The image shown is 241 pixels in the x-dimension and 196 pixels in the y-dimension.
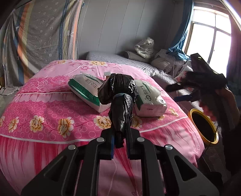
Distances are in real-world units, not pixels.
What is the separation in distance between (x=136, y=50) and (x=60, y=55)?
4.771 feet

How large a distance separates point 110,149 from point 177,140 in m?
0.22

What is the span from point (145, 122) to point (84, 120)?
0.503 feet

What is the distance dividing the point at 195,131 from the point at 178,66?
1.63m

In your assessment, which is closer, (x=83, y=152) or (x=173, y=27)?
(x=83, y=152)

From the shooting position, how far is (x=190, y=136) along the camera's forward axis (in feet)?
0.69

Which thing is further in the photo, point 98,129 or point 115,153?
point 98,129

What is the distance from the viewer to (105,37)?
1.58m

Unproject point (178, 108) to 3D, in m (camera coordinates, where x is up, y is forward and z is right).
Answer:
(-0.045, 0.341, 0.251)

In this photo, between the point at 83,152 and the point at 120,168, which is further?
the point at 120,168

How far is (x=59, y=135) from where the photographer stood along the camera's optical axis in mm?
146

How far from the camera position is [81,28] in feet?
4.20

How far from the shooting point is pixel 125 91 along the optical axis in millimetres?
136

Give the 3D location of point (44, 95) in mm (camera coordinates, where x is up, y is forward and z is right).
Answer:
(10, 226, -245)

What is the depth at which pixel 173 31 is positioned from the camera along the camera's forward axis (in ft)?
5.59

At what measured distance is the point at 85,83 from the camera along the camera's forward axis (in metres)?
0.23

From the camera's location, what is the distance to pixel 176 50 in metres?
1.48
